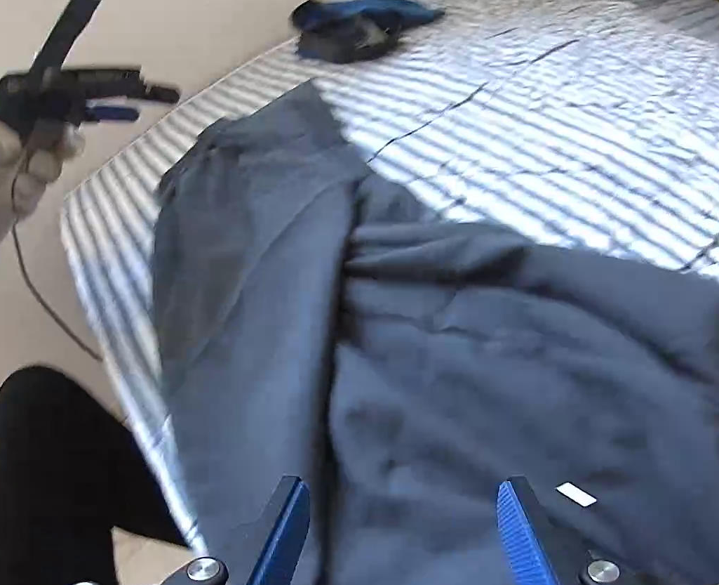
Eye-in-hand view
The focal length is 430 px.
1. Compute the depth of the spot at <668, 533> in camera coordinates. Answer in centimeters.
11.9 centimeters
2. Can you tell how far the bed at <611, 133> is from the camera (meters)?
0.324 meters
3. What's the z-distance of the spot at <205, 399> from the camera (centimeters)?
22.7 centimeters
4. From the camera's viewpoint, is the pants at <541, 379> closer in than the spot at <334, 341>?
yes
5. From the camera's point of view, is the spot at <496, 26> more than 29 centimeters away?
yes
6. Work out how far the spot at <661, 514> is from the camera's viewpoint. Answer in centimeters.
12.4 centimeters
